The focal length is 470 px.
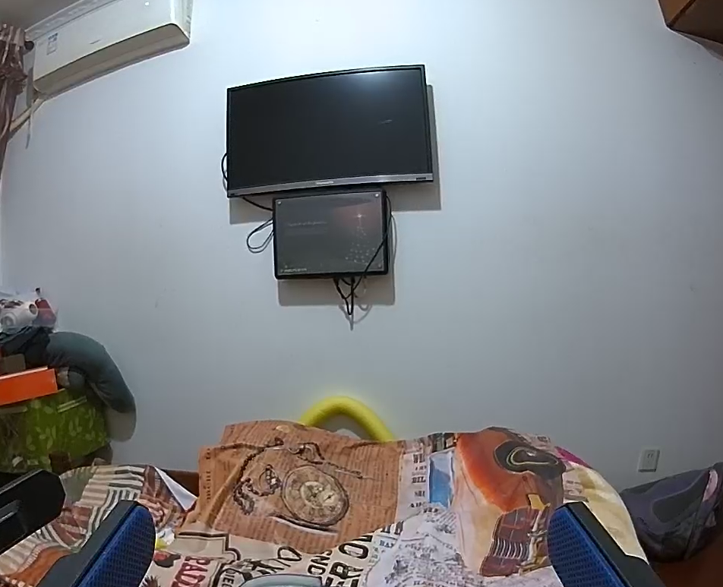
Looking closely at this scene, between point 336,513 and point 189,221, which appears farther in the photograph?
point 189,221

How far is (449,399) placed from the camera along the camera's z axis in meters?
1.595

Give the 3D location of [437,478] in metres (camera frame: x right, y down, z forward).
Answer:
(0.155, 0.366, 0.882)

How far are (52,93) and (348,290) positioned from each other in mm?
1793

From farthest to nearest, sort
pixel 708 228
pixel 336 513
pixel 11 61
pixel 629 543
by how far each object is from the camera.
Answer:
1. pixel 11 61
2. pixel 708 228
3. pixel 336 513
4. pixel 629 543

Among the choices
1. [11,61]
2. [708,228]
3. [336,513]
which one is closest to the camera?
[336,513]

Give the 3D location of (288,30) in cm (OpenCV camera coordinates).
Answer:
(-26.9, -105.2, 163.4)

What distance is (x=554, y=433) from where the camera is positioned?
60.77 inches

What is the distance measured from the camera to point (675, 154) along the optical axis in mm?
1445

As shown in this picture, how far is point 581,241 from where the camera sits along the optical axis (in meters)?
1.512

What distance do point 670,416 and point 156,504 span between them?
5.862ft

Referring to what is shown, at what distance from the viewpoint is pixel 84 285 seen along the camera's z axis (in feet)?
5.842

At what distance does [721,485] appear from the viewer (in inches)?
46.11

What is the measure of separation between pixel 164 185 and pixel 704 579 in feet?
8.017

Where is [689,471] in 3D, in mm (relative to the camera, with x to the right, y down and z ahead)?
(1226, 590, 1330)

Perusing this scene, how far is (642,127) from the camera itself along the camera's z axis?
146.3 centimetres

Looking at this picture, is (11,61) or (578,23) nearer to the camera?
(578,23)

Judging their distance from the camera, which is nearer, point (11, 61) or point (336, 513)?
point (336, 513)

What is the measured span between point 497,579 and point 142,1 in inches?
88.31

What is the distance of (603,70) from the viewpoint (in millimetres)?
1476

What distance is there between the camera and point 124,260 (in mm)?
1750

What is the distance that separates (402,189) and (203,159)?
763mm

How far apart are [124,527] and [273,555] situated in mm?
669
